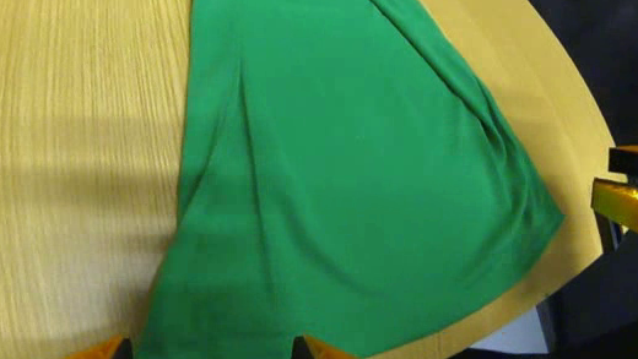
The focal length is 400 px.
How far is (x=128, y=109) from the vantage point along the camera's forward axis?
7.96 inches

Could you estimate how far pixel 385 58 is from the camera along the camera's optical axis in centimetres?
32.1

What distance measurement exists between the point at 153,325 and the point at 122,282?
2.9 centimetres

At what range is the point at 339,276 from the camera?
225mm

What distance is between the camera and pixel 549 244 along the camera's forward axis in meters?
0.348

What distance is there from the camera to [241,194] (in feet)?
0.704

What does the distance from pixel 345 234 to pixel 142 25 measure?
205 millimetres

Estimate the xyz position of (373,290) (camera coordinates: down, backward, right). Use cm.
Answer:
(7.7, -23.3, 3.6)

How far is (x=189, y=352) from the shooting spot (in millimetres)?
171

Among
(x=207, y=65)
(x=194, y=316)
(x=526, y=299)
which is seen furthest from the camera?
(x=526, y=299)

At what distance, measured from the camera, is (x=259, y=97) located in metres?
0.245

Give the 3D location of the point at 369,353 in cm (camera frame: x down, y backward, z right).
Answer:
(11.9, -21.9, 3.7)

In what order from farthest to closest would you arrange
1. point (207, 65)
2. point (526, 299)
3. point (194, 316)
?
1. point (526, 299)
2. point (207, 65)
3. point (194, 316)

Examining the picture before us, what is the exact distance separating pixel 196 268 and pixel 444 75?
0.289 m

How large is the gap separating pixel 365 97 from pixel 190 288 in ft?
0.644

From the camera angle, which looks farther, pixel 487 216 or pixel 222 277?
pixel 487 216

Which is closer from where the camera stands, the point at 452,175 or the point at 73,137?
the point at 73,137

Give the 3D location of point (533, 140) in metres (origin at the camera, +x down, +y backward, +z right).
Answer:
(-0.050, -0.393, 0.244)

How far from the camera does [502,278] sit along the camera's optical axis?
0.295 m

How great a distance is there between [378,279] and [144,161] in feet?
0.529

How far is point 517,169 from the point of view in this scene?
0.343m

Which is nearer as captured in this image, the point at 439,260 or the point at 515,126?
the point at 439,260

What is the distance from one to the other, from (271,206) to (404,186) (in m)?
0.103
